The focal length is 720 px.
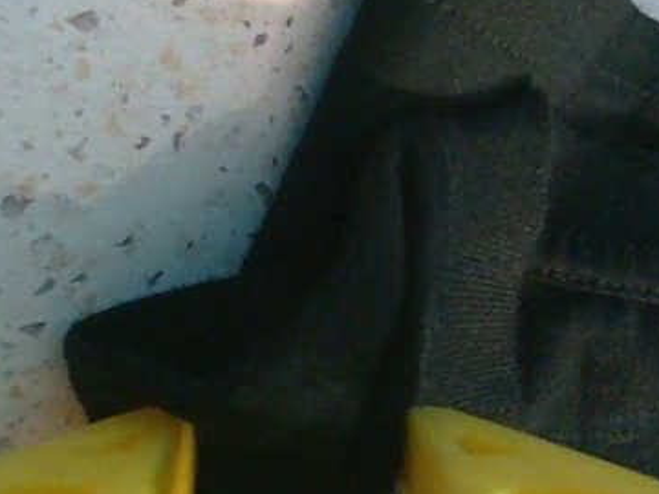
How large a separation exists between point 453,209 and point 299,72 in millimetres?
30

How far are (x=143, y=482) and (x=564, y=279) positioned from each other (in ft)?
0.29

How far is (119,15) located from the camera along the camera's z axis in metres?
0.08

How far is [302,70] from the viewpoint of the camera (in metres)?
0.10

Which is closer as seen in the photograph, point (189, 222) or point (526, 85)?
point (189, 222)

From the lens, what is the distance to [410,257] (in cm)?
9.7

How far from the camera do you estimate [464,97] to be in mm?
110

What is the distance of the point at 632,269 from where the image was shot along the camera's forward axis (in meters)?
0.14

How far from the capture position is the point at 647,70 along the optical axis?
14.9cm

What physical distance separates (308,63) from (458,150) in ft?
0.08

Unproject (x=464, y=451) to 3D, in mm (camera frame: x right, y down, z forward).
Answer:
(14, 22, 79)

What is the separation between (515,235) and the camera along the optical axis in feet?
0.37

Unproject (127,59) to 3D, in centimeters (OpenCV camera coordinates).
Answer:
(-2.5, -2.3, 8.6)

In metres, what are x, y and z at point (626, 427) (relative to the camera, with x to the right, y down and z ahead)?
(0.059, 0.036, 0.149)

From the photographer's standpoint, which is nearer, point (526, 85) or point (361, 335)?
point (361, 335)

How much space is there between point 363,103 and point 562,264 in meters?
0.05

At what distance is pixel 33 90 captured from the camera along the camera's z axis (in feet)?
0.26

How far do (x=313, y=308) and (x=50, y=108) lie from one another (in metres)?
0.04

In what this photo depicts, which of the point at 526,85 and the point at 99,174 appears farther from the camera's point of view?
the point at 526,85

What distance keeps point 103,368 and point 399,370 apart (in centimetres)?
3.7

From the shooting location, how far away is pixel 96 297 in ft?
0.30
